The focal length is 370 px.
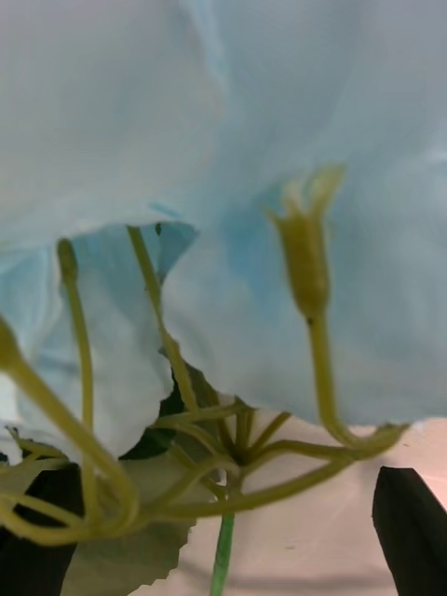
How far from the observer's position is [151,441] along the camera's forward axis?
0.335 ft

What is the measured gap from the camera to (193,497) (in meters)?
0.108

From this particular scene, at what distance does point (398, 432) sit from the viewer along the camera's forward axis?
0.107 m

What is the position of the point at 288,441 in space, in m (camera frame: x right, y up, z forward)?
(0.021, -0.043, 0.109)

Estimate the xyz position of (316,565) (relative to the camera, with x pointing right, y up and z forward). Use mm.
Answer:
(32, -87, 118)

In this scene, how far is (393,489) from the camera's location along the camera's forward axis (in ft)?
0.289

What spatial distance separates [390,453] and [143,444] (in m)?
0.073

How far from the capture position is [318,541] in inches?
4.55

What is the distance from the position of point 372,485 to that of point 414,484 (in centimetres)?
2.8

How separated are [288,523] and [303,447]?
0.027 metres

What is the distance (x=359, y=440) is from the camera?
0.352 ft

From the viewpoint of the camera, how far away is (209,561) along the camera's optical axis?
0.386 ft

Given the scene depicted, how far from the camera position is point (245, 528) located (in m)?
0.115

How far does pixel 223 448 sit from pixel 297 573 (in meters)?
0.054

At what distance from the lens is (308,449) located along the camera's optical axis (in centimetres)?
10.9

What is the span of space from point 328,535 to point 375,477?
2.5 centimetres

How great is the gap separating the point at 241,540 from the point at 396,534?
0.051 metres

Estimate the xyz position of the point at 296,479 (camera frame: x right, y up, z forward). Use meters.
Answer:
(0.024, -0.055, 0.111)
